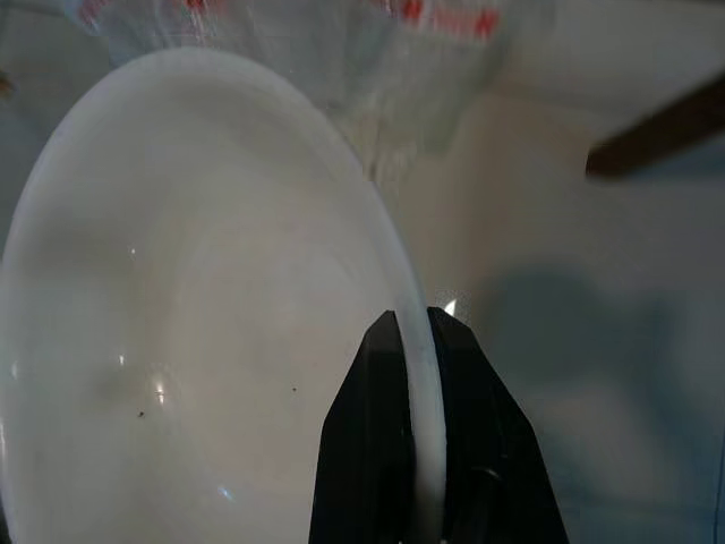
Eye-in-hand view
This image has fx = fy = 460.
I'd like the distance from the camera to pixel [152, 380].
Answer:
Roughly 16.3 centimetres.
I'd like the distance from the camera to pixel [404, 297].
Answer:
Roughly 8.0 centimetres.
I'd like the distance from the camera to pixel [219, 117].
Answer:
Roughly 11.2 centimetres.
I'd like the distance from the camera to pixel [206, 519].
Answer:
Roughly 15.5 centimetres.
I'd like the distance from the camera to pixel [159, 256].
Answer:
Roughly 15.7 centimetres.
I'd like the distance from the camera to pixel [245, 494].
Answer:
Roughly 14.6 centimetres.
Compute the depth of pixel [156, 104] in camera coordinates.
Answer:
Roughly 11.6 centimetres from the viewpoint.
